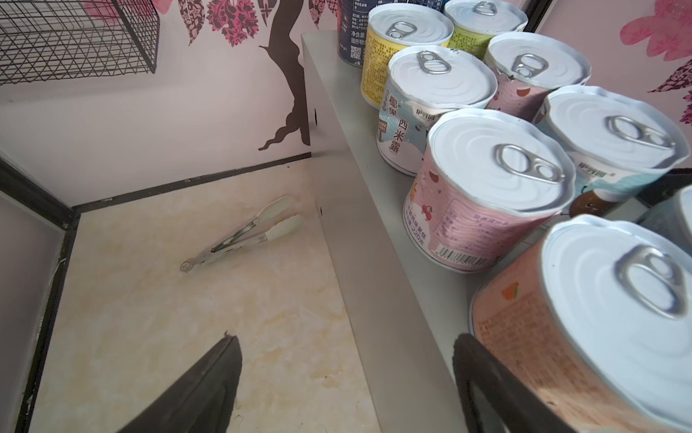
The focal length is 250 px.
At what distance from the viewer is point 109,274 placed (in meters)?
0.50

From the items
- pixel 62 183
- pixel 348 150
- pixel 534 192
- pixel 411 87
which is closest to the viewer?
pixel 534 192

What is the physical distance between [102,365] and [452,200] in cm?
59.2

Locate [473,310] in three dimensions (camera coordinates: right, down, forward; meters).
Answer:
(0.074, 0.050, 0.149)

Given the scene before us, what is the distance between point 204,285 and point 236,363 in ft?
1.55

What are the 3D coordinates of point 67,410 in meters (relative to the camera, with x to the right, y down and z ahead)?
(-0.422, 0.274, 0.394)

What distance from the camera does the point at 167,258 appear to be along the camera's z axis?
522 mm

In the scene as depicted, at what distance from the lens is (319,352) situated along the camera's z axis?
0.45 m

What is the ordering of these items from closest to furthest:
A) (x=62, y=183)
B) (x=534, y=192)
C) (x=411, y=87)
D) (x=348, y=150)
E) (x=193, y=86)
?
(x=534, y=192), (x=411, y=87), (x=348, y=150), (x=193, y=86), (x=62, y=183)

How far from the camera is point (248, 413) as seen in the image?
40.3cm

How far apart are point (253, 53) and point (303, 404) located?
604 millimetres

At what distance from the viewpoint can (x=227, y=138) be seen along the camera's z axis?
61.2cm

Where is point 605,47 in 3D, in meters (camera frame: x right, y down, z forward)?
(0.568, -0.347, 0.544)

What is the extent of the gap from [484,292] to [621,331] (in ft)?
0.19

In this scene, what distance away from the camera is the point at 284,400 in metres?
0.41

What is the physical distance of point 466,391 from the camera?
8.8 centimetres

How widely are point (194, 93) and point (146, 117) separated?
10.8 centimetres

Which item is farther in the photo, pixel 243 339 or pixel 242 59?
pixel 242 59

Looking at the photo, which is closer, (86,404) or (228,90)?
(86,404)

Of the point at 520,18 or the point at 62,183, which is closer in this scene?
the point at 520,18

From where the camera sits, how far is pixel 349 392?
424 mm

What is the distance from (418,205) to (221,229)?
51.8 cm

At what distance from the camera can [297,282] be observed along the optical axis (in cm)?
51.2
